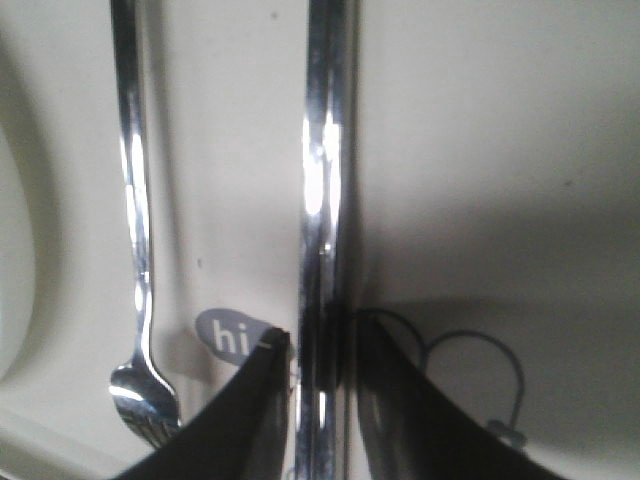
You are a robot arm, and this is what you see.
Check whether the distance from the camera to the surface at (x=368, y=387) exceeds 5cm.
Yes.
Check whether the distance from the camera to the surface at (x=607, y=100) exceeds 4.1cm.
Yes.
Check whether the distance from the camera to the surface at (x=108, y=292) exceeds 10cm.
Yes.
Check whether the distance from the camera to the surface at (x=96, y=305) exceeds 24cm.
No.
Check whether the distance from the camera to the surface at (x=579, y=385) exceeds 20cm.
No.
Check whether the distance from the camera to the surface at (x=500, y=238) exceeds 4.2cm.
Yes.
